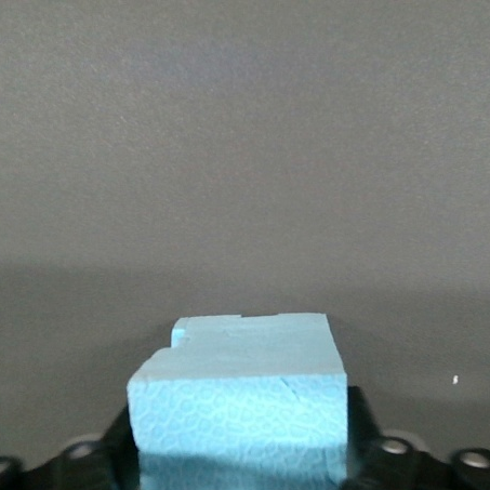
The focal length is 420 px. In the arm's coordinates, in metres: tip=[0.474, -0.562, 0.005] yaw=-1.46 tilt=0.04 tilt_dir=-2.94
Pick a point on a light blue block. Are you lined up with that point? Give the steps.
Light blue block: at (238, 416)
Where the gripper would land: (250, 422)
Error right in the picture ≈ 0.000 m
Error up in the picture ≈ 0.025 m
Picture right, in the arm's axes = (cos(yaw), sin(yaw)) = (cos(-1.46), sin(-1.46)) = (0.111, -0.994)
Picture up, in the arm's axes = (-sin(yaw), cos(yaw)) = (0.994, 0.111)
Move = error right * picture right + error up * picture up = 0.000 * (0.111, -0.994) + 0.025 * (0.994, 0.111) = (0.025, 0.003) m
New position = tip + move = (0.474, -0.562) + (0.025, 0.003) = (0.499, -0.559) m
Length of the move = sqrt(0.025^2 + 0.003^2) = 0.025 m
Lined up (within 0.02 m)? 0.025 >= 0.02, so no
